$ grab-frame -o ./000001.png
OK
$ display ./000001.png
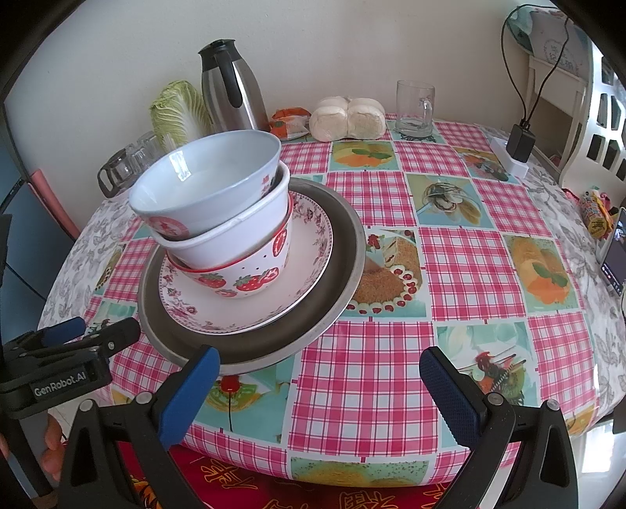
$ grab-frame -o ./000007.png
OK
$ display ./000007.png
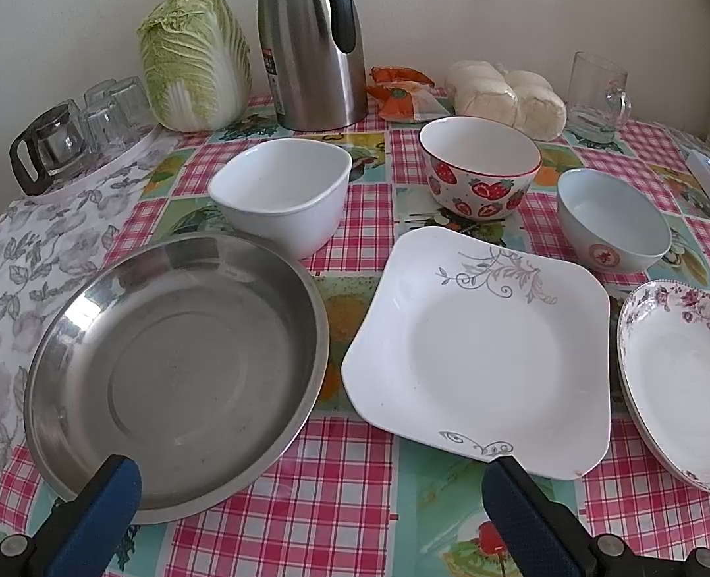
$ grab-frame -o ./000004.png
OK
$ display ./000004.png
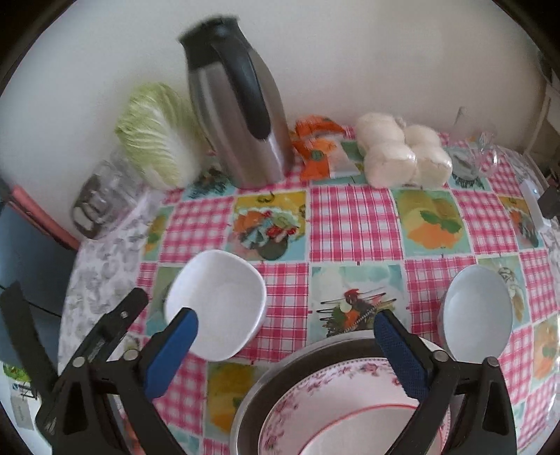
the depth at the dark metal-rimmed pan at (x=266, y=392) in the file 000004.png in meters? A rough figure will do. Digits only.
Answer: 0.16
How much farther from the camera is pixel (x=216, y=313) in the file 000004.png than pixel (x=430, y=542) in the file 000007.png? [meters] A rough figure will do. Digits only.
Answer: 0.07
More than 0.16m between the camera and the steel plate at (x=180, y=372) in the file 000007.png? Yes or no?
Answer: yes
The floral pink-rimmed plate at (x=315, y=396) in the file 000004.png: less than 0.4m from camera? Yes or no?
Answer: yes
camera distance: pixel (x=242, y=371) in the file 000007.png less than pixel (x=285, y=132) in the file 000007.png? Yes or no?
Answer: yes
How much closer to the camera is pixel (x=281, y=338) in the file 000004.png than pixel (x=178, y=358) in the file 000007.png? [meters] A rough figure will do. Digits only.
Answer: 0.04
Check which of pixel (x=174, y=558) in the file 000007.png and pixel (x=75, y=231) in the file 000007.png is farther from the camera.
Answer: pixel (x=75, y=231) in the file 000007.png
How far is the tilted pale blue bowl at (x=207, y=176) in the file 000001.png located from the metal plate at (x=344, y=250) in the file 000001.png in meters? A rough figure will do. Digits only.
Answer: 0.13
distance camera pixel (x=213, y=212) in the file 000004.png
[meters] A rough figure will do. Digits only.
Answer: 0.34
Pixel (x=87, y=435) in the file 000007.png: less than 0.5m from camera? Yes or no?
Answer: yes
